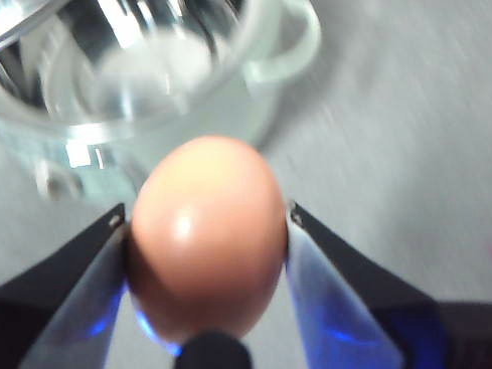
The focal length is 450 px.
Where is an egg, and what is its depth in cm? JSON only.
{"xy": [208, 238], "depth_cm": 10.2}
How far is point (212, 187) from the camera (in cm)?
10.9
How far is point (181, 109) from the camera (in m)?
0.280
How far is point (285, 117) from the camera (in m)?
0.415
